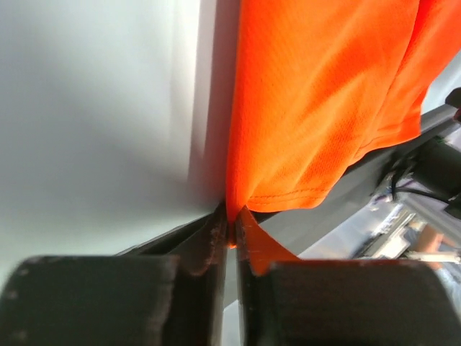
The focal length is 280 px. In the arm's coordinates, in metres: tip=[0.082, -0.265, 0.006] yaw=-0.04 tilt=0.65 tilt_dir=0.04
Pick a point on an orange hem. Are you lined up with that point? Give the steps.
Orange hem: at (288, 181)
Going straight down, the gripper lands at: (227, 206)
Offset right in the image: about 0.039 m
Offset up in the image: about -0.002 m
Image right, in the arm's axes = (cos(yaw), sin(yaw)) = (cos(-0.04), sin(-0.04)) = (0.999, -0.040)
Image up, in the arm's axes = (-sin(yaw), cos(yaw)) = (0.040, 0.999)
Move = offset right * image right + offset up * image up = 0.039 * (0.999, -0.040) + (-0.002) * (0.040, 0.999) = (0.039, -0.004) m
Target = tip + move = (0.082, -0.265) + (0.039, -0.004) = (0.121, -0.269) m
Length of the move = sqrt(0.039^2 + (-0.004)^2) = 0.039 m
Lined up (within 0.02 m)? 0.039 >= 0.02, so no
